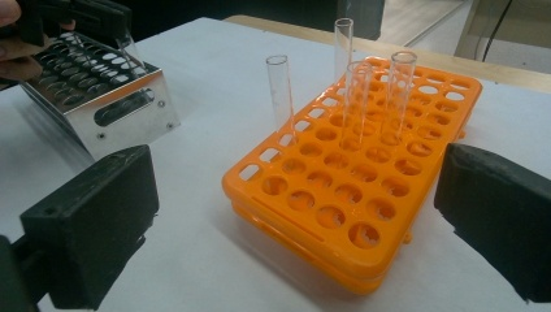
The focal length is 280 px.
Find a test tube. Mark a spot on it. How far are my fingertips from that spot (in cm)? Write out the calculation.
Where the fingertips would meet: pixel (297, 172), depth ≈ 11.2 cm
Test tube: pixel (404, 57), depth ≈ 17.8 cm
Ahead = object depth - fingertip depth = 17.8 - 11.2 = 6.6 cm
Right of the fingertips ≈ 7.3 cm
Down from the fingertips ≈ -6.9 cm
Distance = √(ahead² + right² + down²) = √(6.6² + 7.3² + (-6.9)²) = 12.0 cm
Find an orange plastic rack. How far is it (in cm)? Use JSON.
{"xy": [333, 198], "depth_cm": 18.5}
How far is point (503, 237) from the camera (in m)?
0.066
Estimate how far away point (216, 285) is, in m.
0.197
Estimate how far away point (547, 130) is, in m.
0.286
